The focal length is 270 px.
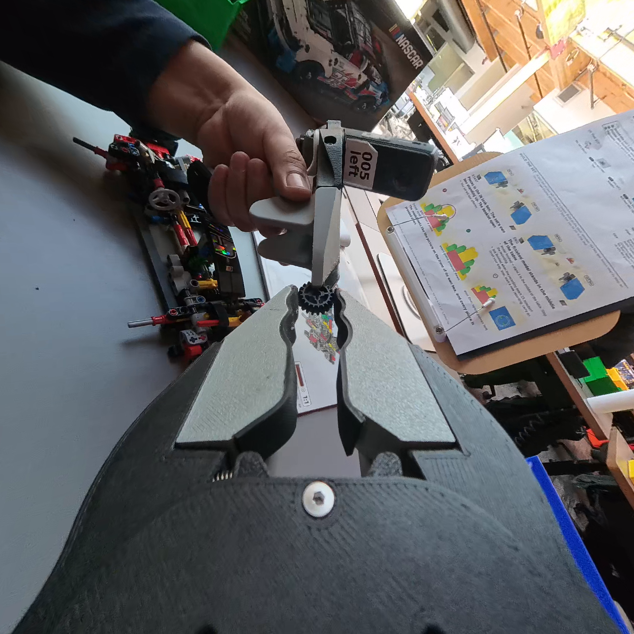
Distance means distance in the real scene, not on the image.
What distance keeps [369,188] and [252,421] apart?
24.7cm

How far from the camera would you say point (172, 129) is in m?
0.23

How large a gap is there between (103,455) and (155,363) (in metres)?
0.07

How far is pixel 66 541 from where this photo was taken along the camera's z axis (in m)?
0.13

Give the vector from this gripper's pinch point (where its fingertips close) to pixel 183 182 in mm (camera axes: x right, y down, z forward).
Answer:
(-124, -111, 95)

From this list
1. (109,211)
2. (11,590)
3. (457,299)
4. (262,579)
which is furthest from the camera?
(457,299)

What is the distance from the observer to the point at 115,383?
7.16 inches

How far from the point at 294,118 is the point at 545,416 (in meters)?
1.75

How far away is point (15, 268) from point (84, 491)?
150mm

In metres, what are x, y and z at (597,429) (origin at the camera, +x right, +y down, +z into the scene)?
(1.193, 0.477, 1.132)

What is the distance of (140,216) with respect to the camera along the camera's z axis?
25.1 cm

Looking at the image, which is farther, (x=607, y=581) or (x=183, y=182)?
(x=607, y=581)

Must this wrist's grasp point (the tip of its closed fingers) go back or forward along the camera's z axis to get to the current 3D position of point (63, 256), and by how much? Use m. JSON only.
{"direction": "forward", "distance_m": 0.045}

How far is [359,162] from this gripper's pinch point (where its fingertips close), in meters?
0.16

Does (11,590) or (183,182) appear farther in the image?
(183,182)

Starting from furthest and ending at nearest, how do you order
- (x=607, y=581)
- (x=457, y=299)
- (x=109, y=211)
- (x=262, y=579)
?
(x=607, y=581) > (x=457, y=299) > (x=109, y=211) > (x=262, y=579)

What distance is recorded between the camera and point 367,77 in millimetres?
616

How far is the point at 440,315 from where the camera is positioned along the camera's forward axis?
413mm

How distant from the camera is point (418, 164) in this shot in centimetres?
22.2

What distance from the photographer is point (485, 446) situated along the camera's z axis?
0.06 meters

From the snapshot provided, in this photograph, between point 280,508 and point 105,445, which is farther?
point 105,445

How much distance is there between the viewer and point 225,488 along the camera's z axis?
2.01 inches

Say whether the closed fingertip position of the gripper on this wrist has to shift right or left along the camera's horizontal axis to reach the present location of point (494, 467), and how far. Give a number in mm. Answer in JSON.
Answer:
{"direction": "right", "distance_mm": 40}

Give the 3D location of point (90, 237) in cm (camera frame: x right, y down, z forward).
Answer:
(-18.3, -6.4, 21.5)

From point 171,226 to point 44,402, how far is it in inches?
6.79

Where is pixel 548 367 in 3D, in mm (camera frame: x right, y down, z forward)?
(1133, 248, 1302)

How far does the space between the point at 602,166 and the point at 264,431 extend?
2.091ft
